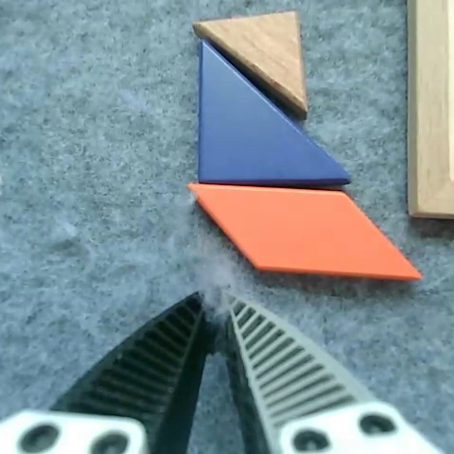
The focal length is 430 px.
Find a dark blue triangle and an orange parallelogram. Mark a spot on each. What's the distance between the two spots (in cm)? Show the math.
Dark blue triangle: pixel (249, 132), depth: about 13.1 cm
Orange parallelogram: pixel (305, 233), depth: about 12.5 cm
Gap across the image: about 3.5 cm
Depth gap = 13.1 - 12.5 = 0.6 cm
Straight-line distance = sqrt(gap across the image^2 + depth gap^2) = sqrt(3.5^2 + 0.6^2) = 3.6 cm
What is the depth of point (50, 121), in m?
0.144
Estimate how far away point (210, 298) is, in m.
0.132
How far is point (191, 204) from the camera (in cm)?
13.8
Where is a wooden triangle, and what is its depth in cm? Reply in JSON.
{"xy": [263, 46], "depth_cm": 13.3}
